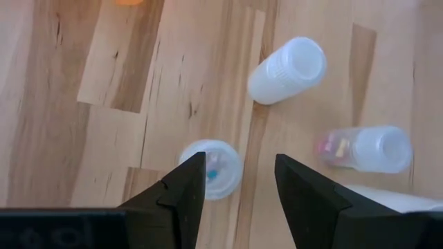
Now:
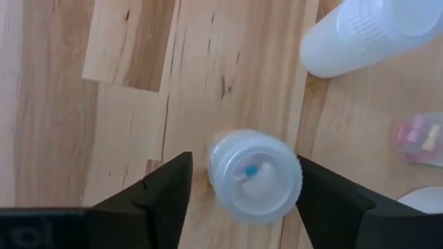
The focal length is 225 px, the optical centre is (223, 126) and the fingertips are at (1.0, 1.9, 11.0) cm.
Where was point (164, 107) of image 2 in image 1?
[143, 125]
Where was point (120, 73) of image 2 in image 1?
[108, 98]
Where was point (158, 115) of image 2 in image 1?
[138, 131]
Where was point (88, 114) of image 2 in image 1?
[80, 130]
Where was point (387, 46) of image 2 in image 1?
[295, 85]
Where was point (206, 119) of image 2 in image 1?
[177, 135]
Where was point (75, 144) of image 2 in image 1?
[66, 156]
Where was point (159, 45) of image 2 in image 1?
[141, 78]
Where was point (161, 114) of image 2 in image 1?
[141, 130]
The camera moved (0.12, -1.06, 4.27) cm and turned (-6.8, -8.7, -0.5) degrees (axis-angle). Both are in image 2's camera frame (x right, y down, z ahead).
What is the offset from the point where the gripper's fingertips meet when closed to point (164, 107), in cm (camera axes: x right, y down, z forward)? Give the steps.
Match in image 1: (143, 125)
Lens distortion: small
Without the rotation = (143, 125) rotated by (6.8, 8.7, 0.5) degrees = (179, 98)
Disparity in x = 179 - 164 = 15 px
Pixels from centre = 179 - 223 = -44 px
Depth = (focal length · move right - pixels from centre · move ahead) / disparity = (225 · 0.12 - (-44) · 4.27) / 15 = (27 - (-187.88)) / 15 = 214.88 / 15 = 14.3 cm
Right of the camera = (x - centre x) · depth / focal length = (164 - 223) · 14.3 / 225 = -3.7 cm
Down from the camera = (y - centre y) · depth / focal length = (107 - 126) · 14.3 / 225 = -1.2 cm
Offset = (right, down, depth) - fingertips = (-3.7, -1.2, 14.3) - (1.0, 1.9, 11.0) = (-4.7, -3.1, 3.3) cm
Between the fingers? no
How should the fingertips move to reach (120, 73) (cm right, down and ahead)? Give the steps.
Match in image 1: (108, 98)
Lens distortion: small
Without the rotation = (108, 98) rotated by (6.8, 8.7, 0.5) degrees = (147, 72)
Disparity in x = 147 - 120 = 27 px
Pixels from centre = 147 - 223 = -76 px
Depth = (focal length · move right - pixels from centre · move ahead) / disparity = (225 · 0.12 - (-76) · 4.27) / 27 = (27 - (-324.52)) / 27 = 351.52 / 27 = 13.0 cm
Right of the camera = (x - centre x) · depth / focal length = (120 - 223) · 13.0 / 225 = -6.0 cm
Down from the camera = (y - centre y) · depth / focal length = (73 - 126) · 13.0 / 225 = -3.1 cm
Offset = (right, down, depth) - fingertips = (-6.0, -3.1, 13.0) - (1.0, 1.9, 11.0) = (-7.0, -5.0, 2.0) cm
Between the fingers? no
